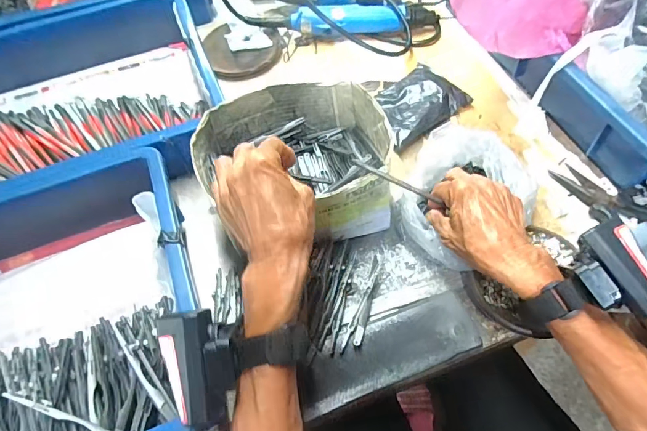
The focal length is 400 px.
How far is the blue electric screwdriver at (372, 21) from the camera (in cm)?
57.1
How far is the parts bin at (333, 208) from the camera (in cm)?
40.9
